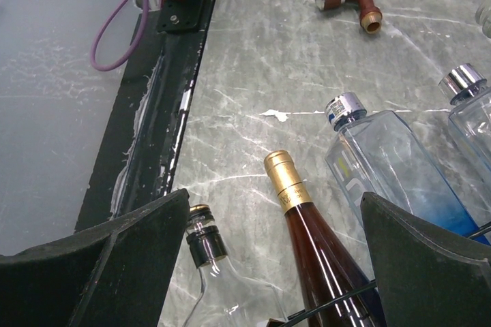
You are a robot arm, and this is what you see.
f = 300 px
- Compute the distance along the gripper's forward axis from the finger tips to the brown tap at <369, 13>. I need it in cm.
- 28 centimeters
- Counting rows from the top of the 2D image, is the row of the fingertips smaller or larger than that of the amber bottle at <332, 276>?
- smaller
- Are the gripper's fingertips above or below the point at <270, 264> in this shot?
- above
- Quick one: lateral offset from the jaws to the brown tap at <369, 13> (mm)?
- 108 millimeters right
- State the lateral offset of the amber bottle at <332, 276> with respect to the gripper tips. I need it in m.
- 0.04 meters right
